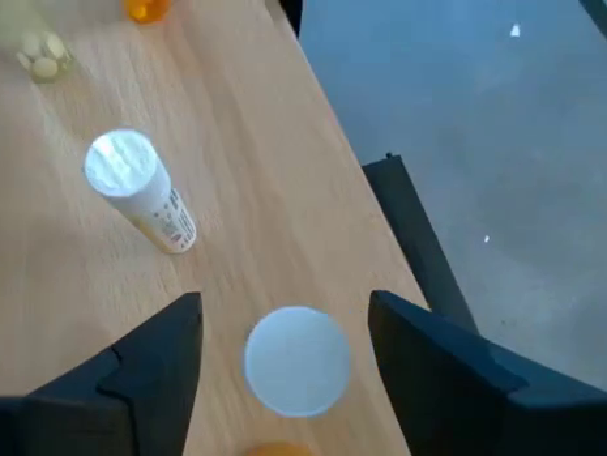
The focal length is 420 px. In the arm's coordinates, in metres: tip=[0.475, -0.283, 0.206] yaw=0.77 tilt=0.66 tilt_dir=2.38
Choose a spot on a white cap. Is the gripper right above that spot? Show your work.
White cap: pixel (298, 353)
Where the gripper would land: (292, 308)
Gap right in the picture ≈ 0.001 m
Gap up in the picture ≈ -0.012 m
Picture right, in the arm's axes = (cos(yaw), sin(yaw)) = (cos(0.77), sin(0.77)) = (0.718, 0.696)
Picture up, in the arm's axes = (-sin(yaw), cos(yaw)) = (-0.696, 0.718)
Move = gap right × picture right + gap up × picture up = 0.001 × (0.718, 0.696) + (-0.012) × (-0.696, 0.718) = (0.009, -0.008) m
Target = tip + move = (0.475, -0.283) + (0.009, -0.008) = (0.484, -0.291) m
Distance to move = √(0.009² + (-0.008)²) = 0.012 m
Lined up (within 0.02 m)? 0.012 < 0.02, so yes
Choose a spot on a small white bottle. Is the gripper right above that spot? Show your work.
Small white bottle: pixel (127, 171)
Where the gripper would land: (292, 308)
Gap right in the picture ≈ -0.042 m
Gap up in the picture ≈ 0.032 m
Picture right, in the arm's axes = (cos(yaw), sin(yaw)) = (cos(0.77), sin(0.77)) = (0.718, 0.696)
Picture up, in the arm's axes = (-sin(yaw), cos(yaw)) = (-0.696, 0.718)
Move = gap right × picture right + gap up × picture up = -0.042 × (0.718, 0.696) + 0.032 × (-0.696, 0.718) = (-0.052, -0.006) m
Target = tip + move = (0.475, -0.283) + (-0.052, -0.006) = (0.423, -0.289) m
Distance to move = √((-0.052)² + (-0.006)²) = 0.052 m
Lined up (within 0.02 m)? 0.052 ≥ 0.02, so no
